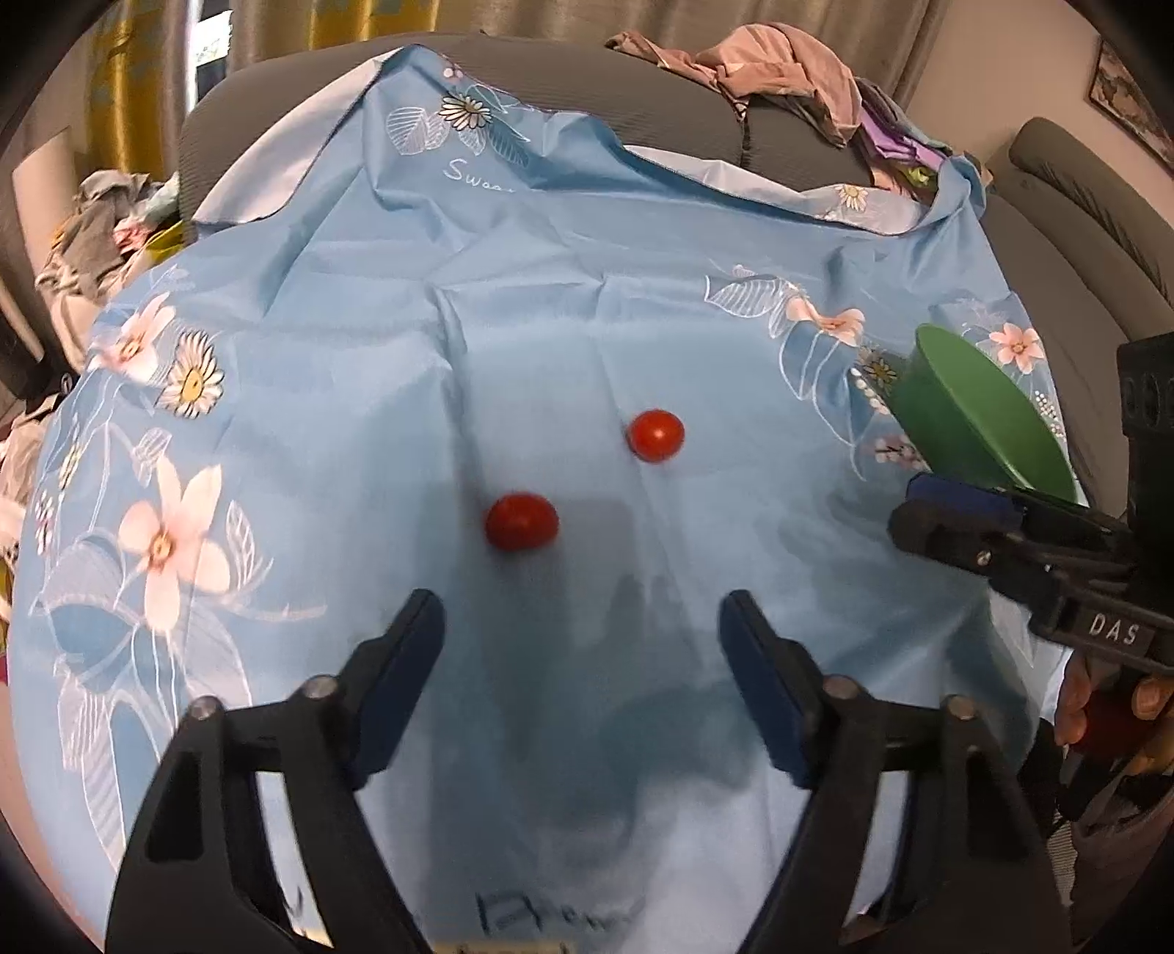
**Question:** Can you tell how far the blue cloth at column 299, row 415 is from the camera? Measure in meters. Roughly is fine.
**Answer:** 0.20

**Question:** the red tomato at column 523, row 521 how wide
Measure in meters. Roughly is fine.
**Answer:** 0.03

